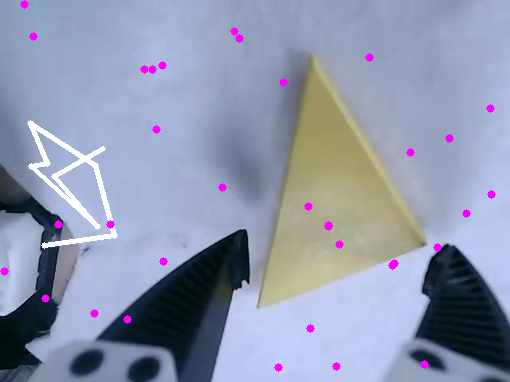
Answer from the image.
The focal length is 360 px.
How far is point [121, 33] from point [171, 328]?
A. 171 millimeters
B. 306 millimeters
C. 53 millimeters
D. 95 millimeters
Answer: D. 95 millimeters
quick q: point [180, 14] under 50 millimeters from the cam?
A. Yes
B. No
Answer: B. No
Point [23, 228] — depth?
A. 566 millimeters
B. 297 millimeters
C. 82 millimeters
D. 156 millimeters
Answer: D. 156 millimeters
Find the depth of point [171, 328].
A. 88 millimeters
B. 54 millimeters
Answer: A. 88 millimeters
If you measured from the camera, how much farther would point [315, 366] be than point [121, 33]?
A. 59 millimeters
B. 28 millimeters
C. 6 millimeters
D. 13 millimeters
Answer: A. 59 millimeters
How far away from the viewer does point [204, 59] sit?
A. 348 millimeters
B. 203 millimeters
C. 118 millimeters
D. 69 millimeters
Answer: C. 118 millimeters
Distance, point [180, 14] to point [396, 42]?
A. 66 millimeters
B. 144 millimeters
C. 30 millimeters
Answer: A. 66 millimeters
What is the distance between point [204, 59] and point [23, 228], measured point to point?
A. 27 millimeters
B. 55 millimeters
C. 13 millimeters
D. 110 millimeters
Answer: D. 110 millimeters
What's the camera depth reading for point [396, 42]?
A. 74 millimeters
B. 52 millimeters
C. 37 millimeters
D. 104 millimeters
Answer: D. 104 millimeters
